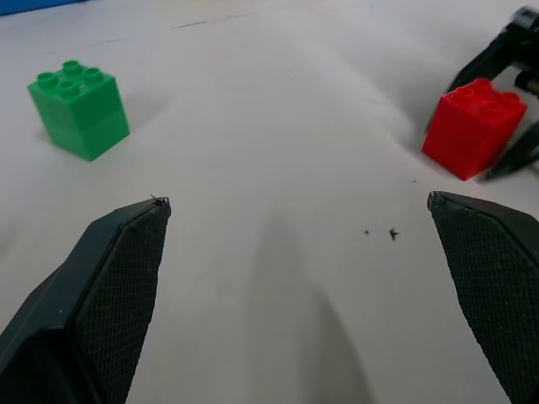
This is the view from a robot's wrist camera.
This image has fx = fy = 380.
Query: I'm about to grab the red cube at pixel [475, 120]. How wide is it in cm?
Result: Just about 3.9 cm.
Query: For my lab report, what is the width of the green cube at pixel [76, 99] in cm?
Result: It measures about 4.4 cm.
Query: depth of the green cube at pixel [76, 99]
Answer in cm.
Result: About 18.2 cm from the camera.
